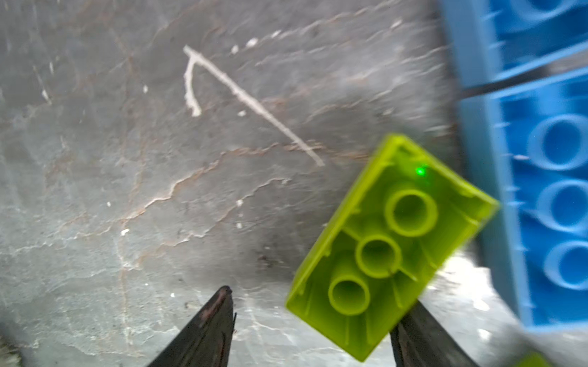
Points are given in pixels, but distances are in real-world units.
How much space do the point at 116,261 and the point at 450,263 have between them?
15.4 cm

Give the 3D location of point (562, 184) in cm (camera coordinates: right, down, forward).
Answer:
(7.0, 0.0, 5.7)

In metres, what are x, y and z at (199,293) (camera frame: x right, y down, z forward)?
(-0.045, 0.049, 0.122)

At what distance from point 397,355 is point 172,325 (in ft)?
0.353

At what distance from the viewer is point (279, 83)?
0.295ft

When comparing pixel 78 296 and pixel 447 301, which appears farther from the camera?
pixel 78 296

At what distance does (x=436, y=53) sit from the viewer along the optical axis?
75 mm

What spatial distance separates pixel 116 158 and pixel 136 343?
93 millimetres

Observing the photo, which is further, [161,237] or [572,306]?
[161,237]

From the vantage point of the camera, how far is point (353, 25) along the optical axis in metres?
0.079

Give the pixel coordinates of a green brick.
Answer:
(388, 246)

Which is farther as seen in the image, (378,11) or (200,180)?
(200,180)

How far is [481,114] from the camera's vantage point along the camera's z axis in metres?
0.064

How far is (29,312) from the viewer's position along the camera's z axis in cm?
15.4

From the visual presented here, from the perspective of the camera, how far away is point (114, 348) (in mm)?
144

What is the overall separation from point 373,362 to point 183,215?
104 millimetres

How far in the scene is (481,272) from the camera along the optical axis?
87 mm

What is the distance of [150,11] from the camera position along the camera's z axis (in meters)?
0.096
